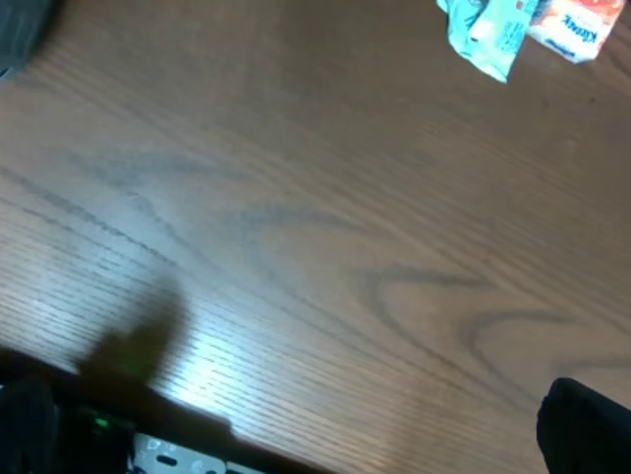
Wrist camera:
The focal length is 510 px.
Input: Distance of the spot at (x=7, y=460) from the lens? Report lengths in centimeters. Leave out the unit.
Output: 8.2
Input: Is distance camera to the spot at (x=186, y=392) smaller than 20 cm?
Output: no
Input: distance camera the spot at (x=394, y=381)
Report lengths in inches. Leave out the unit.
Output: 16.9
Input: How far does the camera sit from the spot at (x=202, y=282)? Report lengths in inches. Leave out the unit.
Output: 15.3
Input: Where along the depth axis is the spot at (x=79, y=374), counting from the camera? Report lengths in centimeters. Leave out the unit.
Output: 38.6
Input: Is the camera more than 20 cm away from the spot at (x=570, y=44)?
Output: yes
